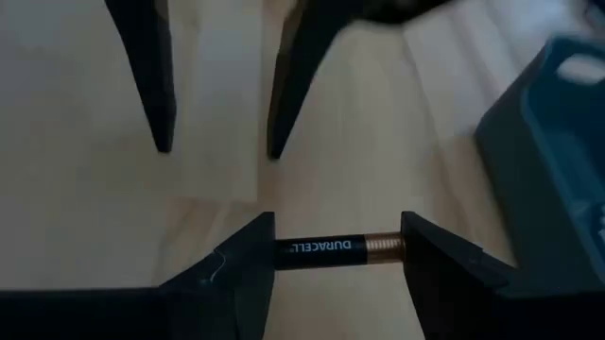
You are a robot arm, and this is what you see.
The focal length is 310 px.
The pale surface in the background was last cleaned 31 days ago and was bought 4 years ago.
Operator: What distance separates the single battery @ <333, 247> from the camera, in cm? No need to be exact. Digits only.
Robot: 10
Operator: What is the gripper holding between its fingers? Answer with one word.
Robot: Battery
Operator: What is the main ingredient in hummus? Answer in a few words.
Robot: Chickpeas
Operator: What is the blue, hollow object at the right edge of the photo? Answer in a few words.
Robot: A bin or container
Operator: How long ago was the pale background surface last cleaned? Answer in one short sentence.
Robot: It was last cleaned 31 days ago.
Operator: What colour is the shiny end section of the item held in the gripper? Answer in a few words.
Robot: Copper or orange-brown
